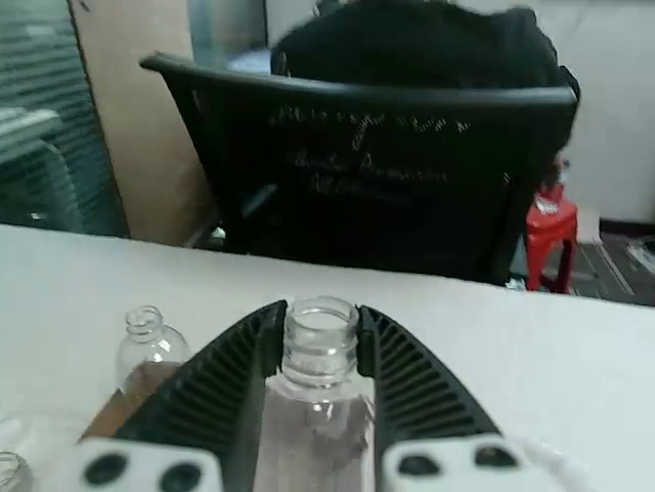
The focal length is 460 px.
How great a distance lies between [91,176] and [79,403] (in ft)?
3.175

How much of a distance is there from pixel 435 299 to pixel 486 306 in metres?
0.049

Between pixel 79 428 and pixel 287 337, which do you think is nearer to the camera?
pixel 287 337

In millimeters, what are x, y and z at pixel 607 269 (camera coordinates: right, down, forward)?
(1112, 94, 1897)

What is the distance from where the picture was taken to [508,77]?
1.739 ft

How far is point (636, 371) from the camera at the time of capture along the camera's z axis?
38.4 centimetres

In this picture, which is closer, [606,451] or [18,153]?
[606,451]

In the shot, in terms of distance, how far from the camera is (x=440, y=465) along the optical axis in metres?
0.074

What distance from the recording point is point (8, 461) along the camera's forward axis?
164 mm

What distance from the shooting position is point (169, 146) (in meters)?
1.283

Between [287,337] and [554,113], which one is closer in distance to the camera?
[287,337]

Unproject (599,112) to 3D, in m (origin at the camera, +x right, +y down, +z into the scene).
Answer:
(1.049, -0.533, 1.844)

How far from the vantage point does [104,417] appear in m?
0.276

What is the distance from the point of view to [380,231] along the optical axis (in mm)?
599

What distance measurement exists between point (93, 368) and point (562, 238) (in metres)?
1.312

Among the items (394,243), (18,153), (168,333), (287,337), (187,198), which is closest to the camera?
(287,337)

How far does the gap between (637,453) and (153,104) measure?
1218 millimetres

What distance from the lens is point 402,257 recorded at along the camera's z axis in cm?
62.3

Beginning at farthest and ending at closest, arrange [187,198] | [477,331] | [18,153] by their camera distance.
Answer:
[187,198]
[18,153]
[477,331]

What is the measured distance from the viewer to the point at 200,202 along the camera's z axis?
4.872 feet

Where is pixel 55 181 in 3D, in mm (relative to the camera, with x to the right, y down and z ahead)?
(-646, -148, 1069)

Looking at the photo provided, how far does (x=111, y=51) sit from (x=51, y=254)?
27.49 inches

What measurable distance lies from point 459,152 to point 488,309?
0.172 m
